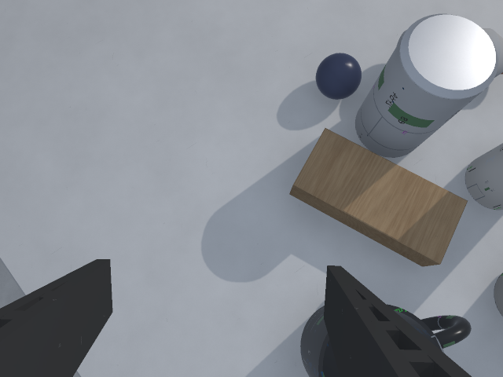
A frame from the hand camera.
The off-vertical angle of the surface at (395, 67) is 0 degrees.
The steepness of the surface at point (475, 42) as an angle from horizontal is 0 degrees.
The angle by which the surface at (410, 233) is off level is 0 degrees.
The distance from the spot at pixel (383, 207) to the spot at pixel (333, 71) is 13 cm.
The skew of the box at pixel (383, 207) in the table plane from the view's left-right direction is 30 degrees.
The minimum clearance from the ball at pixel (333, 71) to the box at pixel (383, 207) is 4 cm.
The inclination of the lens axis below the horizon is 75 degrees.
